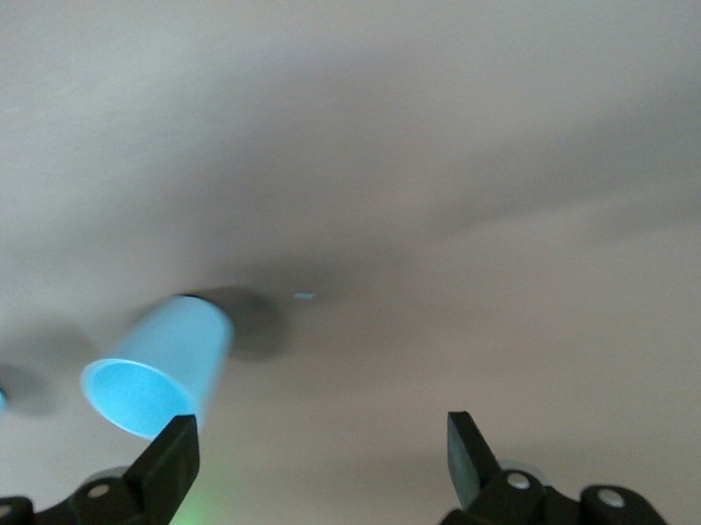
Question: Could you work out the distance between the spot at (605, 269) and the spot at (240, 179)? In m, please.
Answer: 0.241 m.

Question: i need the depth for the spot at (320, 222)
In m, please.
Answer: 0.280 m.

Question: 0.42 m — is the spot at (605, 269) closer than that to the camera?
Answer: Yes.

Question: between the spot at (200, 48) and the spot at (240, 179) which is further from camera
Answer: The spot at (240, 179).

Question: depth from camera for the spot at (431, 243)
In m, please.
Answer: 0.278 m.

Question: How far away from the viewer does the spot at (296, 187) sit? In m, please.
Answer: 0.269 m.

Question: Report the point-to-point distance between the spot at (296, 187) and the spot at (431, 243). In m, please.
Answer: 0.094 m.

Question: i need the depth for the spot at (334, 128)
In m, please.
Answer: 0.246 m.

